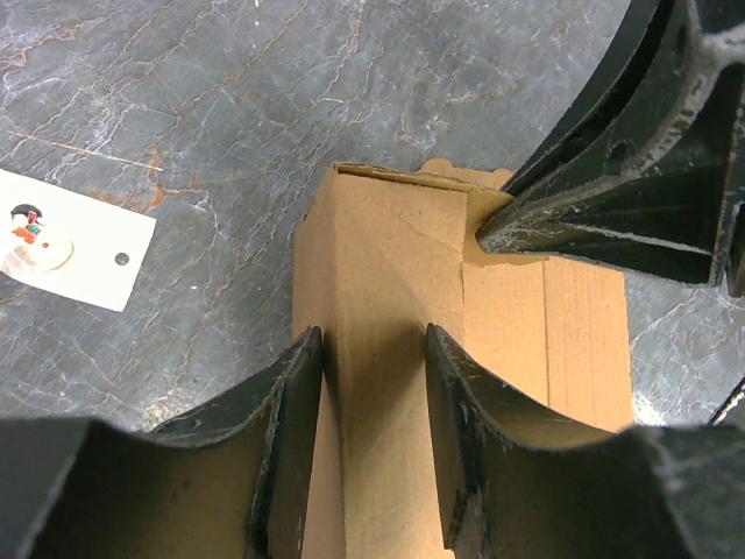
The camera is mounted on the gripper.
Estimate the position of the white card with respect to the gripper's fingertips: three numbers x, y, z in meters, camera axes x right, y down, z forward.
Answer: (-0.129, -0.032, 0.048)
